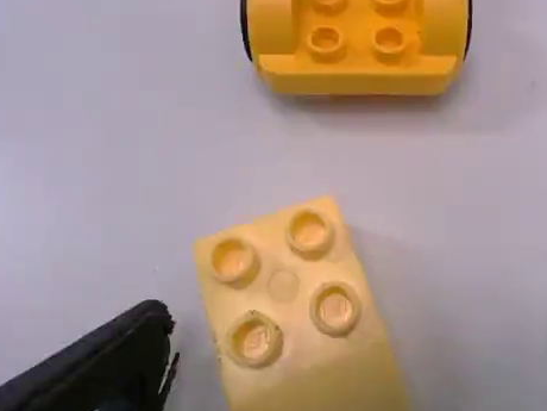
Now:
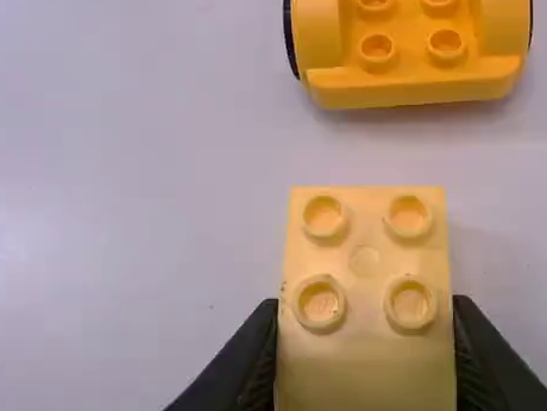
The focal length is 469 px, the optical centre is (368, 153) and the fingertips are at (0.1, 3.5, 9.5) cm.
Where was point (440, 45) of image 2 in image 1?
[383, 41]
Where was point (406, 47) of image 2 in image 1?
[353, 40]
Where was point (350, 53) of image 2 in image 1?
[300, 42]
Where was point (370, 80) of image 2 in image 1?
[317, 68]
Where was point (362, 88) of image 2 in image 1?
[308, 76]
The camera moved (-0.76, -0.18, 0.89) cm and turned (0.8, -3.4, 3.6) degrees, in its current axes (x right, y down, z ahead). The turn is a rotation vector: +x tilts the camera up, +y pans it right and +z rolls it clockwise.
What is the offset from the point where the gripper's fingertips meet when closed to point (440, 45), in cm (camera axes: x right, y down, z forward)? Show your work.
Match in image 1: (383, 41)
Lens distortion: small
With the camera's turn undone = (383, 41) rotated by (-0.8, 3.4, -3.6) degrees = (404, 46)
Disparity in x = 404 − 440 = -36 px
Pixels from centre = 404 − 368 = 36 px
Depth = (focal length × move right − pixels from centre × move ahead) ÷ disparity = (469 × (-0.76) − 36 × 0.89) ÷ (-36) = (-356.44 − 32.04) ÷ (-36) = -388.48 ÷ (-36) = 10.8 cm
Right of the camera = (x − centre x) × depth ÷ focal length = (440 − 368) × 10.8 ÷ 469 = 1.7 cm
Down from the camera = (y − centre y) × depth ÷ focal length = (45 − 153) × 10.8 ÷ 469 = -2.5 cm
From the fingertips = (right, down, depth) − fingertips = (1.7, -2.5, 10.8) − (0.1, 3.5, 9.5) = (1.6, -6.0, 1.3) cm
If I closed now, would that point be between the fingertips? no
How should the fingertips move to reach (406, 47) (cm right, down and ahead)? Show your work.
Match in image 1: (353, 40)
Lens distortion: small
With the camera's turn undone = (353, 40) rotated by (-0.8, 3.4, -3.6) degrees = (374, 47)
Disparity in x = 374 − 406 = -32 px
Pixels from centre = 374 − 368 = 6 px
Depth = (focal length × move right − pixels from centre × move ahead) ÷ disparity = (469 × (-0.76) − 6 × 0.89) ÷ (-32) = (-356.44 − 5.34) ÷ (-32) = -361.78 ÷ (-32) = 11.3 cm
Right of the camera = (x − centre x) × depth ÷ focal length = (406 − 368) × 11.3 ÷ 469 = 0.9 cm
Down from the camera = (y − centre y) × depth ÷ focal length = (47 − 153) × 11.3 ÷ 469 = -2.6 cm
From the fingertips = (right, down, depth) − fingertips = (0.9, -2.6, 11.3) − (0.1, 3.5, 9.5) = (0.8, -6.1, 1.8) cm
If I closed now, would that point be between the fingertips? no
